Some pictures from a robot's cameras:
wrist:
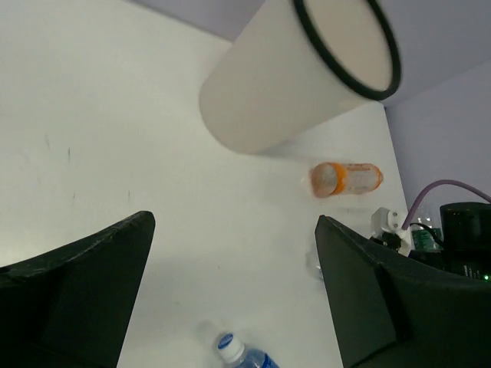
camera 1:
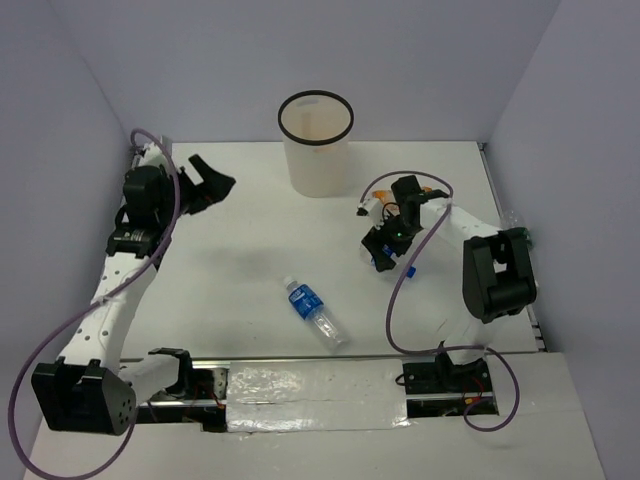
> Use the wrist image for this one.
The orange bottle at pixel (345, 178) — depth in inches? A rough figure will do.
23 inches
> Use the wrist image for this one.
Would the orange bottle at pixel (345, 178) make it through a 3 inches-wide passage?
yes
